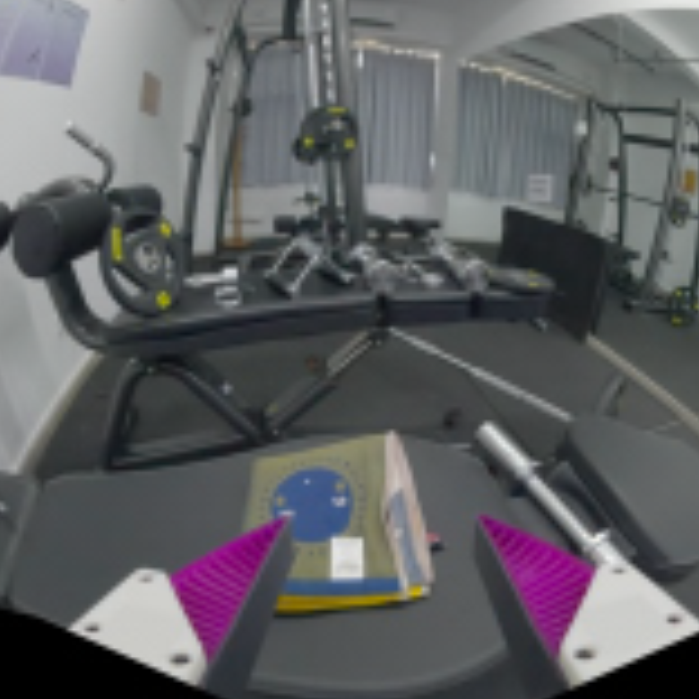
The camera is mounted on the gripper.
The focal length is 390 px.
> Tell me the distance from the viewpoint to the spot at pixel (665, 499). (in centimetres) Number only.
41.2
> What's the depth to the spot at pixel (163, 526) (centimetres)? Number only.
39.5
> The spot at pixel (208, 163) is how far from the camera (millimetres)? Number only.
3586
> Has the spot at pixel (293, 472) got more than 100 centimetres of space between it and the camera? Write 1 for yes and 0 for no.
0
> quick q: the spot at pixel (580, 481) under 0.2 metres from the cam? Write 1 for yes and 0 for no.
0
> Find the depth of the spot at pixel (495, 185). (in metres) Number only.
4.640
